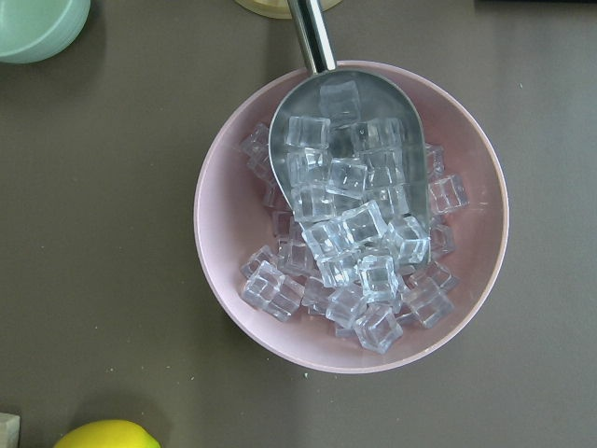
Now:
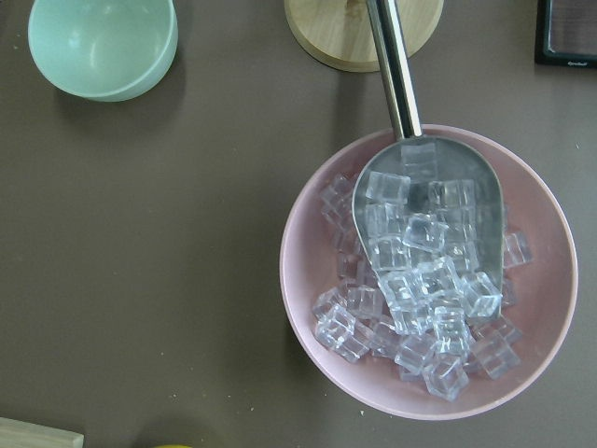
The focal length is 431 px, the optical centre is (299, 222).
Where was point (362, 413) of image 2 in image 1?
[306, 375]
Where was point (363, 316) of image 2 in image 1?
[294, 273]
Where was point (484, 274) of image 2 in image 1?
[413, 219]
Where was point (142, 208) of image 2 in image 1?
[66, 176]
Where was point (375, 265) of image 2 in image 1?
[298, 216]
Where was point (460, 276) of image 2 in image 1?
[387, 222]
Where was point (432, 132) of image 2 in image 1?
[349, 66]
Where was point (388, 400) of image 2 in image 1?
[317, 357]
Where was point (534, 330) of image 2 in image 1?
[470, 276]
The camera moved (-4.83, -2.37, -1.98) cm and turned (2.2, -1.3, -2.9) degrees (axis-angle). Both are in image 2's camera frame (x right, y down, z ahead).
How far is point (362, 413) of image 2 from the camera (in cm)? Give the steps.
In image 1: (306, 375)
Lens distortion: small
With the camera's turn undone = (306, 375) rotated by (-2.2, 1.3, 2.9) degrees = (308, 394)
Shift in x = 308 - 362 = -54 px
Pixels from centre = 308 - 299 = 9 px
Depth = (focal length * move right - pixels from centre * move ahead) / shift = (431 * (-4.83) - 9 * (-1.98)) / (-54) = (-2081.73 - (-17.82)) / (-54) = -2063.91 / (-54) = 38.2 cm
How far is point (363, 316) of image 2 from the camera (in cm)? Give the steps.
In image 1: (294, 273)
Lens distortion: small
With the camera's turn undone = (294, 273) rotated by (-2.2, 1.3, 2.9) degrees = (301, 290)
Shift in x = 301 - 363 = -62 px
Pixels from centre = 301 - 299 = 2 px
Depth = (focal length * move right - pixels from centre * move ahead) / shift = (431 * (-4.83) - 2 * (-1.98)) / (-62) = (-2081.73 - (-3.96)) / (-62) = -2077.77 / (-62) = 33.5 cm
